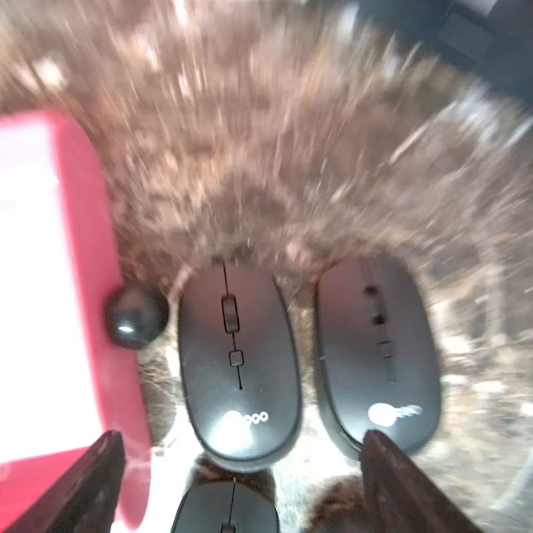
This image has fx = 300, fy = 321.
Would you mind estimating how wide the black mouse seen at column 236, row 339 is? Answer in m.
0.055m.
Guess how far the black mouse seen at column 236, row 339 is from the lens. Answer in m.
0.141m.
